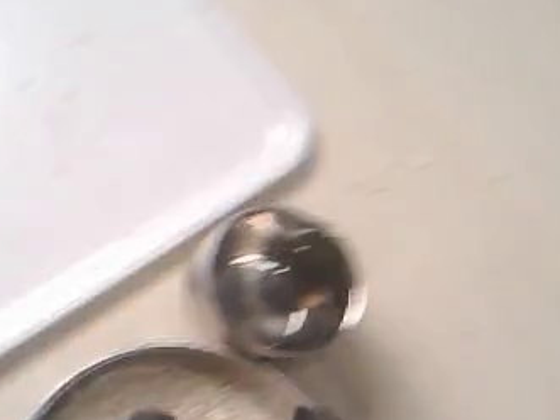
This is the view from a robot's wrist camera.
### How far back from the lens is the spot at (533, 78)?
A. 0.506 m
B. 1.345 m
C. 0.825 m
A

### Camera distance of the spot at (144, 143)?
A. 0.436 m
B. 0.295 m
A

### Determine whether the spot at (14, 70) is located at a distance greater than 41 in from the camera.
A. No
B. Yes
A

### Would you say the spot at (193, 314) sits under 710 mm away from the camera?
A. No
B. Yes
B

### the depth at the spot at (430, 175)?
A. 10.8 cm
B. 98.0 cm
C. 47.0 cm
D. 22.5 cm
C

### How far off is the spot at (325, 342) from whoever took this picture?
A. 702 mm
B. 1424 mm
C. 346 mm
C

